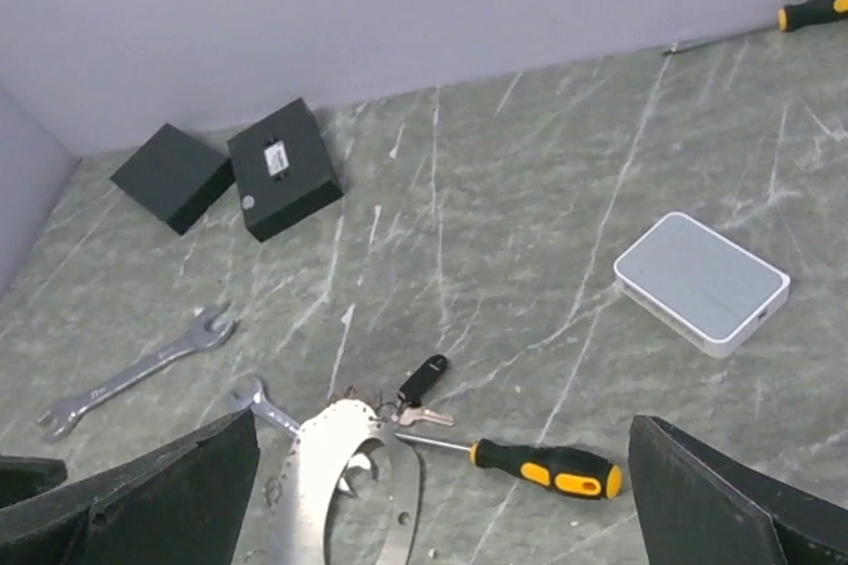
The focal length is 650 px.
For the next grasp on the yellow-and-black screwdriver near column 564, row 469, shift left or shift right? Hmm, right.
Could you estimate how far the small white box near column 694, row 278 is from the fingertips of the gripper? [centimetres] About 34.5 centimeters straight-line.
What forward advance puts the fingertips level with the yellow-and-black screwdriver near column 564, row 469? [centimetres] 12.2 centimeters ahead.
